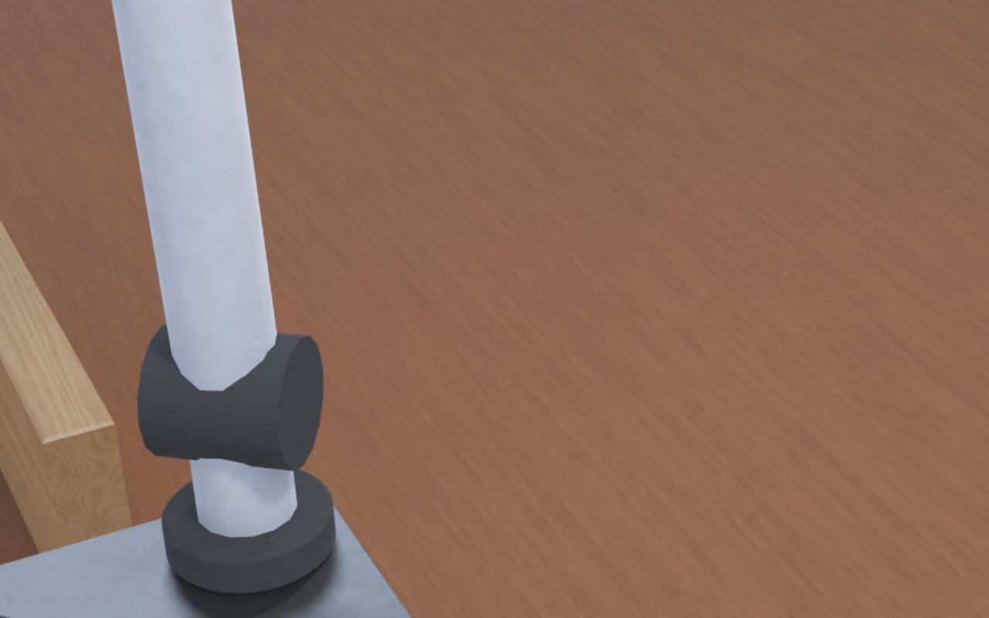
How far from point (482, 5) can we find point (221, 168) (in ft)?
9.24

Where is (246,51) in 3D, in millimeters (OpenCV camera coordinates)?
(-475, -495, 4063)

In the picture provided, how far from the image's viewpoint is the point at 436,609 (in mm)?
2548

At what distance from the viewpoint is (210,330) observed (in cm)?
150.3

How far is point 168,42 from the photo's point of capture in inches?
54.38

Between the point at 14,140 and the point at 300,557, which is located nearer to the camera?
the point at 300,557

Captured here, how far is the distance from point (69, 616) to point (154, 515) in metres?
1.17

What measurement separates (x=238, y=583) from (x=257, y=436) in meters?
0.13

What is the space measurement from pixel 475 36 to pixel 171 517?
255.1 cm

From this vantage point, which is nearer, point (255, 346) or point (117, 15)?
point (117, 15)

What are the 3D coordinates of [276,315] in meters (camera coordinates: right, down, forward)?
(-0.327, 0.010, 3.178)

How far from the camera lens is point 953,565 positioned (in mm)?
2575

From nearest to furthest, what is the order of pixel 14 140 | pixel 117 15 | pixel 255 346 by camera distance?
pixel 117 15
pixel 255 346
pixel 14 140

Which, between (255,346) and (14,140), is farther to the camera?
(14,140)

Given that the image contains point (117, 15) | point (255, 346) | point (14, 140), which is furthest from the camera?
point (14, 140)

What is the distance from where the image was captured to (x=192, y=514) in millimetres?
1627

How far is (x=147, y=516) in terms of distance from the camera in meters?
2.74

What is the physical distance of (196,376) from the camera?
152.9 cm

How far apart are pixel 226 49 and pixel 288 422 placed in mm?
290

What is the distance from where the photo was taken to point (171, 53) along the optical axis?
1.39 meters

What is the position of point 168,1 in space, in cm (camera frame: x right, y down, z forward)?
(-21.1, -19.8, 136.7)

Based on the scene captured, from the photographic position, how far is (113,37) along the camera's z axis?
4.16 meters

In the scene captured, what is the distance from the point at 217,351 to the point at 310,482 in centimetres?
18.8
